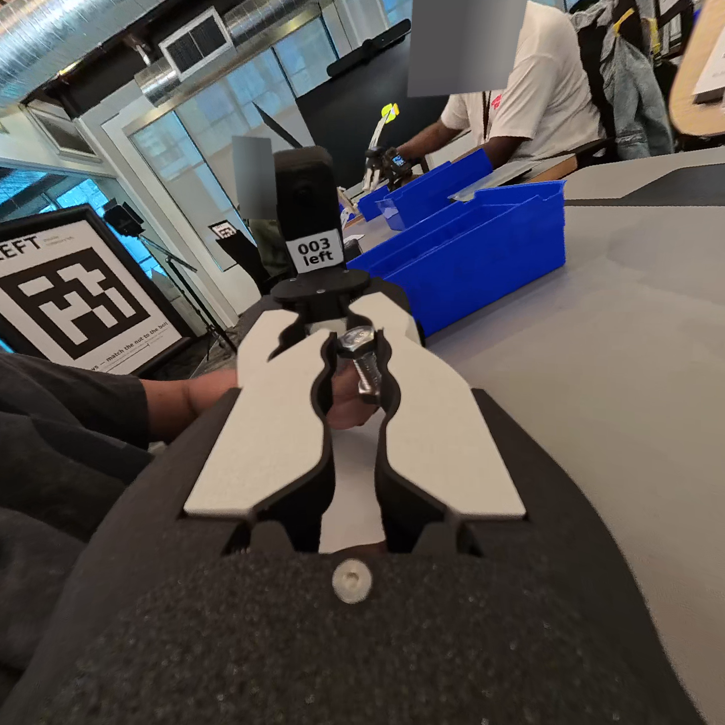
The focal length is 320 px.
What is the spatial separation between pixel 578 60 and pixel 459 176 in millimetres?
557

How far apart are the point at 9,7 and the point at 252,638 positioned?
4.032m

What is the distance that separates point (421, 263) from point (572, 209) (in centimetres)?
39.2

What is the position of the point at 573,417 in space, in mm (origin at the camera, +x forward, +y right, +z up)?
(243, 156, -40)

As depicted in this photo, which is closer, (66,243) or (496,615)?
(496,615)

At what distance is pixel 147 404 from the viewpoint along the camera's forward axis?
16.16 inches

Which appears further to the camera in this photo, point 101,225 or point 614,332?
point 101,225

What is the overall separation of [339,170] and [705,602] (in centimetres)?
409.9

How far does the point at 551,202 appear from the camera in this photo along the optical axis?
0.377 meters

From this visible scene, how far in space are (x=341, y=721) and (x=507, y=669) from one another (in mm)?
21

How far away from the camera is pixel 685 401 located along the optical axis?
0.215m

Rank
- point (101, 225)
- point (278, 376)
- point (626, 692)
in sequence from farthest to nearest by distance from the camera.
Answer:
point (101, 225) → point (278, 376) → point (626, 692)

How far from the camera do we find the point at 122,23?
2.405 metres

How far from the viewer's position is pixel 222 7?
337.4 cm

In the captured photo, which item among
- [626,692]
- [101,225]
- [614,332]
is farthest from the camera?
[101,225]

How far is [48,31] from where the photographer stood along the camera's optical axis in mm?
2197

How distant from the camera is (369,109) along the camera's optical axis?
3318 millimetres

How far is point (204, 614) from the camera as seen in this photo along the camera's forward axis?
46 millimetres

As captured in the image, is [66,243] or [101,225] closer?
[66,243]

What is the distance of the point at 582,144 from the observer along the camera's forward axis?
1.088 meters

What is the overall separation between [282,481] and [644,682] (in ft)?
0.203

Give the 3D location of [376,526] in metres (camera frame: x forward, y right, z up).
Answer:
(0.244, 0.011, -0.122)

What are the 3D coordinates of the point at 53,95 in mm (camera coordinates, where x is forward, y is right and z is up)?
(3433, -3394, 2940)
